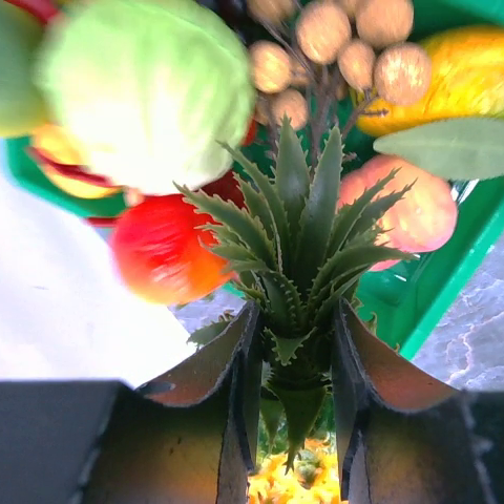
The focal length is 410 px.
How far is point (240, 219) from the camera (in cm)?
12.5
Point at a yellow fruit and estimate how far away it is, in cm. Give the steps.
Location: (491, 70)
Opposite edges: (451, 29), (457, 115)
Apparent size = √((457 - 451)² + (115 - 29)²) = 86 px
Physical size ≈ 4.6 cm
Depth = focal length × physical size / apparent size = 410 × 4.6 / 86 = 21.9 cm
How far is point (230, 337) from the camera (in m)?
0.10
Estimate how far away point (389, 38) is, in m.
0.21
